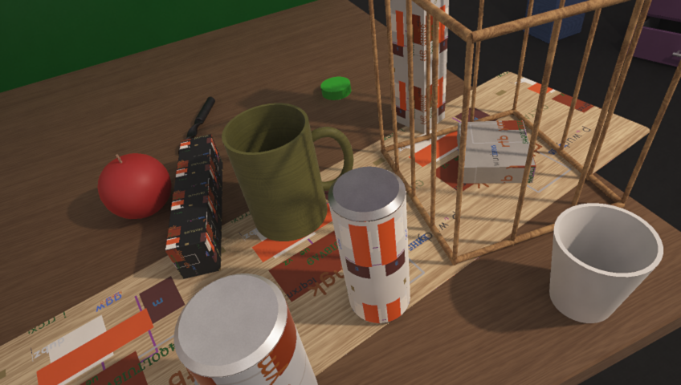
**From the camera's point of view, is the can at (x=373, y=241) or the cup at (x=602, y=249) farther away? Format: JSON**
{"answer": "cup"}

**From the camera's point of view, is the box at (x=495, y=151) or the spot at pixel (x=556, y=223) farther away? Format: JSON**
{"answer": "box at (x=495, y=151)"}

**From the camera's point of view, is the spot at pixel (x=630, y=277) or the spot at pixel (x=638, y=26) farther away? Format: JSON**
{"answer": "spot at pixel (x=638, y=26)"}

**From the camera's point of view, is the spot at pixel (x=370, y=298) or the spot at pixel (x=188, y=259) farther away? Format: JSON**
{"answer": "spot at pixel (x=188, y=259)"}

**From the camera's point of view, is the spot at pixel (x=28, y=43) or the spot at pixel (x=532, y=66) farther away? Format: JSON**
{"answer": "spot at pixel (x=532, y=66)"}

